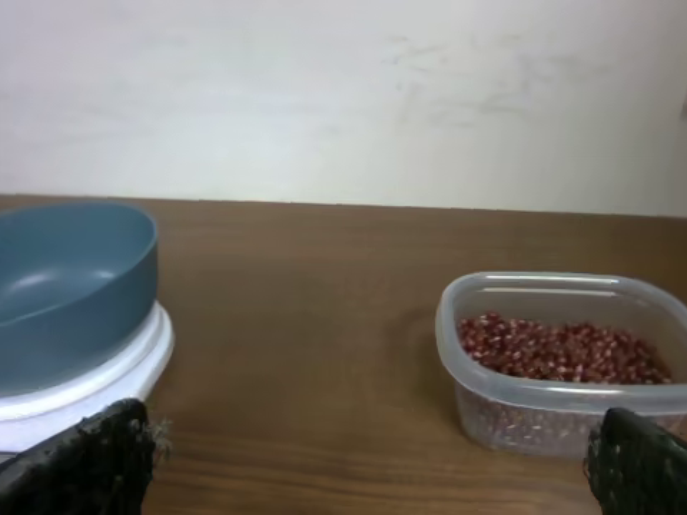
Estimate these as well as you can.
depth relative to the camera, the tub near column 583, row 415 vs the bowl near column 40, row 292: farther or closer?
closer
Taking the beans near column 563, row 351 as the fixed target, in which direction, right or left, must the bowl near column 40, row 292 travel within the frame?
right
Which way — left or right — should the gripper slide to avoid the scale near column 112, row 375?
right
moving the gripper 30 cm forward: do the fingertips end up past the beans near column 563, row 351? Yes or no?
yes
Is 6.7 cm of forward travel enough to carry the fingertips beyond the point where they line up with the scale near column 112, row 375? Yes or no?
no
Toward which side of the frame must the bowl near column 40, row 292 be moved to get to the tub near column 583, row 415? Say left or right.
right
